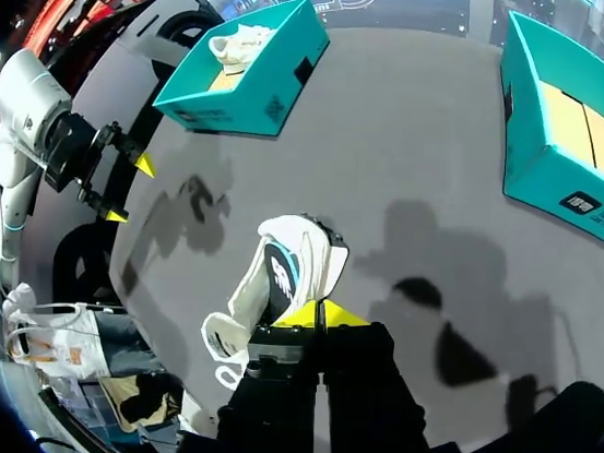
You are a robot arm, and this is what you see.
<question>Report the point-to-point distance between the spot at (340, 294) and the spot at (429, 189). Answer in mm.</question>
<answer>about 193 mm</answer>
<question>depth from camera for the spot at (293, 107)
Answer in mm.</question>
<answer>about 420 mm</answer>
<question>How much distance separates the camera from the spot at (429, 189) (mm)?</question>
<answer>about 283 mm</answer>
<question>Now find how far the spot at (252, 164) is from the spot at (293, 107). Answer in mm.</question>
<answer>about 140 mm</answer>
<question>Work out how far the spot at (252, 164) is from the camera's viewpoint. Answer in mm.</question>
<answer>about 431 mm</answer>
